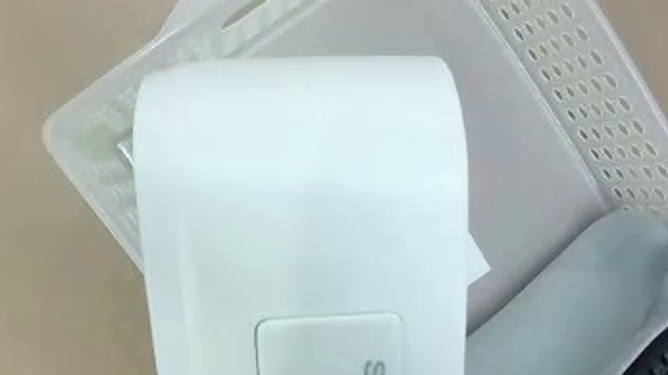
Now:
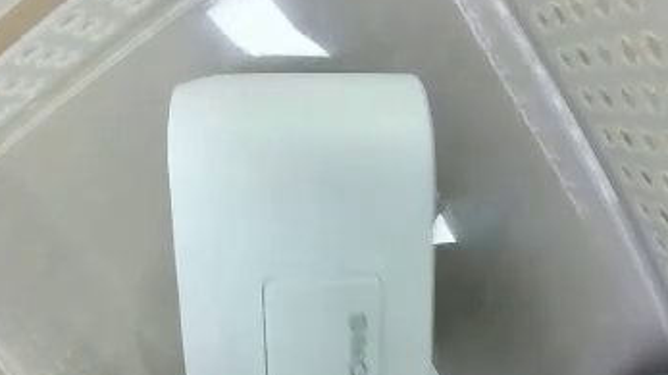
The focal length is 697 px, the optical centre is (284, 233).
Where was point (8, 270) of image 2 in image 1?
hidden
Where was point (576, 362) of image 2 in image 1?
[544, 218]
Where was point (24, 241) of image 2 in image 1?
hidden
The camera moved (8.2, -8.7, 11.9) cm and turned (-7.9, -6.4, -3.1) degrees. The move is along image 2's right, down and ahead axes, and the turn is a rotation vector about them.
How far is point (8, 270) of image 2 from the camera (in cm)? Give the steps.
In image 1: hidden, so can't triangulate
Depth ≈ 20.3 cm
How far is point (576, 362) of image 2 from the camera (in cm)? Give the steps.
In image 1: (544, 218)
Lens distortion: too large to triangulate
Depth ≈ 20.5 cm
